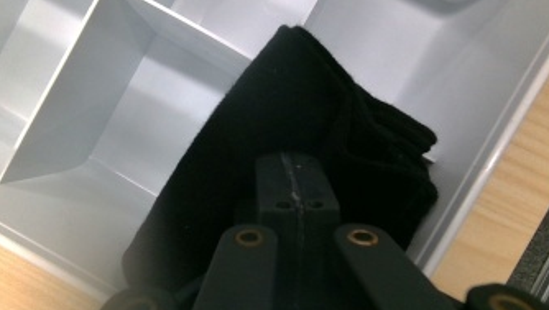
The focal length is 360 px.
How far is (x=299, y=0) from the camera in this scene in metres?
0.167

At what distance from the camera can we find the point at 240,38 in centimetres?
16.6

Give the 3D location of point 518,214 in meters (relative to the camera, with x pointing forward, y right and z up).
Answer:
(0.177, 0.117, -0.028)

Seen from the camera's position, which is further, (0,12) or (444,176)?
(0,12)

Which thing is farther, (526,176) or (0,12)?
(526,176)

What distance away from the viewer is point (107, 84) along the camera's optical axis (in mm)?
145

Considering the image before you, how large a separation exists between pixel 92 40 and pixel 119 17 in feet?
0.047

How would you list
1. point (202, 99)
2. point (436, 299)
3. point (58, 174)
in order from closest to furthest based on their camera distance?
point (436, 299), point (58, 174), point (202, 99)

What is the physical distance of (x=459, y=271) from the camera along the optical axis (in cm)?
17.7

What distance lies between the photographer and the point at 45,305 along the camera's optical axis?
0.168 meters

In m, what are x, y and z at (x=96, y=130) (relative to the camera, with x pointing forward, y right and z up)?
(0.157, -0.081, 0.011)

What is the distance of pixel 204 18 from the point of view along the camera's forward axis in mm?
166

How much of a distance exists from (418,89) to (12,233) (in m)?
0.161

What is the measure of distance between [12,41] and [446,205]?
0.639 ft

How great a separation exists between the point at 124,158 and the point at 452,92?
141 millimetres

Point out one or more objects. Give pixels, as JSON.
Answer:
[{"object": "black cloth", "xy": [299, 127]}]

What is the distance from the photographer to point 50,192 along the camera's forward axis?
0.408ft

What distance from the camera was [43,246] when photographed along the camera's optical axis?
0.094m
